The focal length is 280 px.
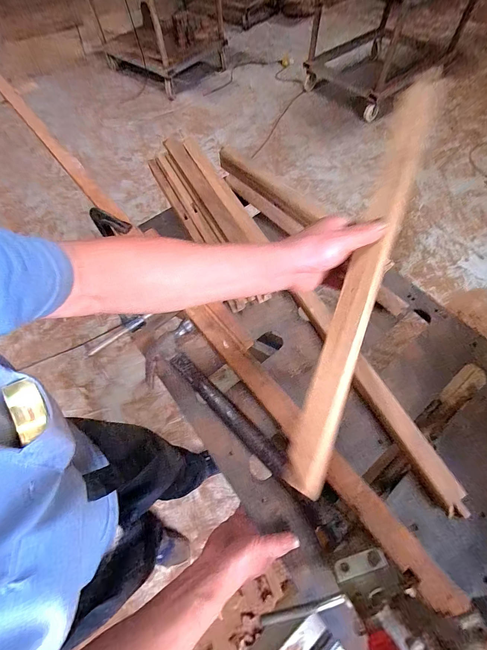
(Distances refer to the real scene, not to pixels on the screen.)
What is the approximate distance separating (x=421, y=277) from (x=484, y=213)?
2.175 feet

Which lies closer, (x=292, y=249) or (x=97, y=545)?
(x=292, y=249)

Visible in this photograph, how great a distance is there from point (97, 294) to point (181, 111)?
97.43 inches

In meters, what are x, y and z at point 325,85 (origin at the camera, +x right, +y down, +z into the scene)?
(0.589, -1.722, 2.001)

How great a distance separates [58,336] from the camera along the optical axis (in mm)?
1501

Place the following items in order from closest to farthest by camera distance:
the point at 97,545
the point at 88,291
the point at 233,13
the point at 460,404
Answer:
the point at 88,291 < the point at 97,545 < the point at 460,404 < the point at 233,13

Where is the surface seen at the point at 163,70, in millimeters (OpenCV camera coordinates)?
(-580, -1839, 2005)

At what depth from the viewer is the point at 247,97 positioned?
214.8 centimetres

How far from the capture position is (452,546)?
1.243 feet

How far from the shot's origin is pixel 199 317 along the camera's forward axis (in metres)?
0.506

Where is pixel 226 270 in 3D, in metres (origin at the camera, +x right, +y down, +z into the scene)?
(-0.019, -0.062, 0.314)

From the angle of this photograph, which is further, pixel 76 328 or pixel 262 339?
pixel 76 328

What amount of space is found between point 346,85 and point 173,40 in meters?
1.203

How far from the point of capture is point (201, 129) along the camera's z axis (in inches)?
82.33

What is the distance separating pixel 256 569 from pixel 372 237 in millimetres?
447

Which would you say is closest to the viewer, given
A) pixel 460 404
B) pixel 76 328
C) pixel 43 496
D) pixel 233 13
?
pixel 43 496

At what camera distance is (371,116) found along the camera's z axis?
73.48 inches

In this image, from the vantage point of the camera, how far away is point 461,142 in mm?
1899

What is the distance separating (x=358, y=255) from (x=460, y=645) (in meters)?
0.345

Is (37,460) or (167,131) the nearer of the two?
(37,460)

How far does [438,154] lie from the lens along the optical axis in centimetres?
181.7

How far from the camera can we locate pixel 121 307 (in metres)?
0.328

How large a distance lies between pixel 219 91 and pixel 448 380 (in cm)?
249.8
